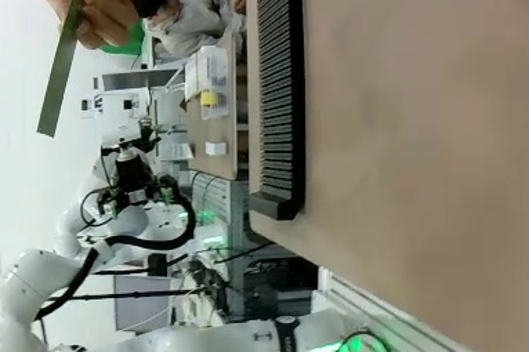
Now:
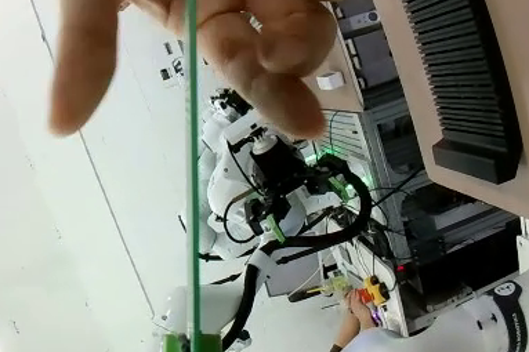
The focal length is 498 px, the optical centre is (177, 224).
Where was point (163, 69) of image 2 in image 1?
[85, 100]
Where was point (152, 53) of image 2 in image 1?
[82, 82]
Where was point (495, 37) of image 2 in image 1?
[305, 119]
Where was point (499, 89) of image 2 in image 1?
[297, 154]
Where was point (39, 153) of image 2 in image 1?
out of view
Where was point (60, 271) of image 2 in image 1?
out of view
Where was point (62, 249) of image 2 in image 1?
out of view
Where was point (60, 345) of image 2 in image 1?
out of view
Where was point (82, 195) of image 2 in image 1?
out of view
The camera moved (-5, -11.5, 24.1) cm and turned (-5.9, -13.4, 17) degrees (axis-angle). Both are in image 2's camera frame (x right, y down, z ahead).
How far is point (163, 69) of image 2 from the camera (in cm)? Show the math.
In image 1: (85, 100)
Lens distortion: small
Without the rotation = (85, 100) rotated by (5.9, 13.4, -17) degrees = (160, 64)
Parallax in y = 64 - 69 = -5 px, too small to triangulate
Depth by eye ≈ 515.0 cm
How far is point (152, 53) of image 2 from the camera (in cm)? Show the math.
In image 1: (82, 82)
Lens distortion: too large to triangulate
Depth by eye ≈ 509.0 cm
